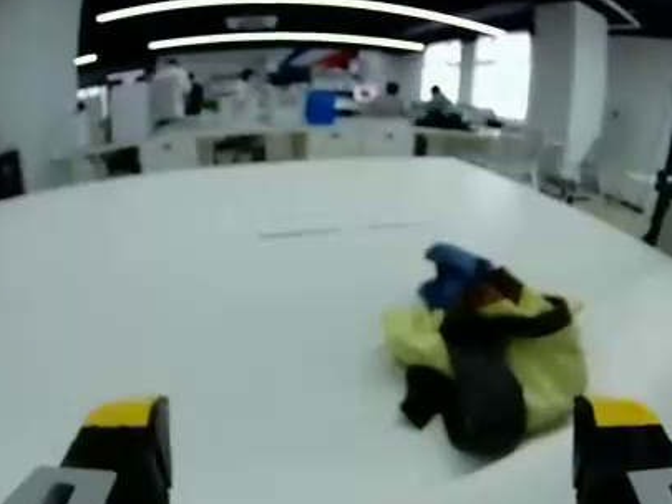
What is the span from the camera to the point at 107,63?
4.327 metres

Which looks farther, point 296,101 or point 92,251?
point 296,101

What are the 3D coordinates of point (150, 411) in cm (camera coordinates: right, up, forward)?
(-5.5, -4.6, 8.4)

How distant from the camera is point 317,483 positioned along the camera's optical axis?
18.2cm

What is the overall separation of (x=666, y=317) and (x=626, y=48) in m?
4.734

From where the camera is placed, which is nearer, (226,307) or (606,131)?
(226,307)

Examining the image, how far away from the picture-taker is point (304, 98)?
2379mm

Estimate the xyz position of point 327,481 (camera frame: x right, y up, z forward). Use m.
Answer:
(-0.008, -0.141, 0.184)

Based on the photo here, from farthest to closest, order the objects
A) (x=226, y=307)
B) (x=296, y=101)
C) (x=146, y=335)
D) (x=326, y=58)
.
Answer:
(x=326, y=58) > (x=296, y=101) > (x=226, y=307) > (x=146, y=335)

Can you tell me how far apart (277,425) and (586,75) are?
4.528 meters

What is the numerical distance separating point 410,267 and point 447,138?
98.24 inches

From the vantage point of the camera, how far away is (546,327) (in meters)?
0.218

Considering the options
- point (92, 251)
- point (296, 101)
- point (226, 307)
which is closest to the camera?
point (226, 307)

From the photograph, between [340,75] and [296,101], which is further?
[340,75]

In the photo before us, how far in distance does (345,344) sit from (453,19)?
5.406 meters

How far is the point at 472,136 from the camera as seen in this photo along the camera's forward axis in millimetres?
2565

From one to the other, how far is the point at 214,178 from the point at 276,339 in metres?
0.752

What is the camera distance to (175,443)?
0.203 metres

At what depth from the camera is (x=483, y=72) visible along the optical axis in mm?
4753

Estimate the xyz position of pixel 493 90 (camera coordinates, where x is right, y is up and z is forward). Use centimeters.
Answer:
(237.4, 251.4, 462.9)

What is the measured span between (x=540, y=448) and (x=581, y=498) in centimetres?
17.1

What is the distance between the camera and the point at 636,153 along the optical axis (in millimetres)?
2950

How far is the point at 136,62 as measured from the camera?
4.545m
